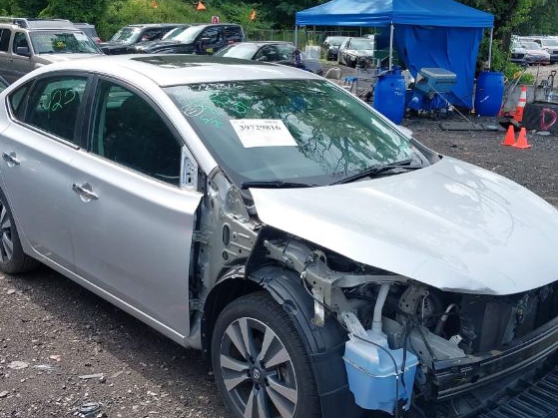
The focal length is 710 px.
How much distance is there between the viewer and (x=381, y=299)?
3.10 m

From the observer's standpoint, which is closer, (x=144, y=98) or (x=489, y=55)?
(x=144, y=98)

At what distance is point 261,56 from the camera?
57.7 ft

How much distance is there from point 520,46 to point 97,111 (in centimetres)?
4207

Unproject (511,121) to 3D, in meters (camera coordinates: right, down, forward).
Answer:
(4.85, -1.82, 14.87)

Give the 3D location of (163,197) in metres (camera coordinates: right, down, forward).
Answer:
(-0.62, -0.06, 3.80)

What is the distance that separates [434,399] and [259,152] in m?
1.63

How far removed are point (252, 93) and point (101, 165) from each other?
100 cm

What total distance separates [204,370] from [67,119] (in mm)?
1895

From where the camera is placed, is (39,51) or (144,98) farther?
(39,51)

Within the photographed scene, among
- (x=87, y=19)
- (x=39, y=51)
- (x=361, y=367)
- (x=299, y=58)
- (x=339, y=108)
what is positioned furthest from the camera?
(x=87, y=19)

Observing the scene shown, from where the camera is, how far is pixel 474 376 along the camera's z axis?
2.99 m

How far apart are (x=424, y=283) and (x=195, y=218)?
4.11 ft

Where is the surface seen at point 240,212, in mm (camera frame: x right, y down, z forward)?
(-190, 21, 3485)

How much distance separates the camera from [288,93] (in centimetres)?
451

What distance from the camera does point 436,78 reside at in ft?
52.9

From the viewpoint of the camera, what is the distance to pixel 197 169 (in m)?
3.70

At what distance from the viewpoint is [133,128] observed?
4.21 m

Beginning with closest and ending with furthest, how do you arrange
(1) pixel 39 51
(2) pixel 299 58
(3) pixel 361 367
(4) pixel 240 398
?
(3) pixel 361 367 < (4) pixel 240 398 < (1) pixel 39 51 < (2) pixel 299 58

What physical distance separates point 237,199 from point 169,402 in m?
1.26

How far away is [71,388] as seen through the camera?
4075 millimetres

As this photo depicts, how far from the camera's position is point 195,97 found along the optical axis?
13.5ft

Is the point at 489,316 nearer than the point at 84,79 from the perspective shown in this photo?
Yes
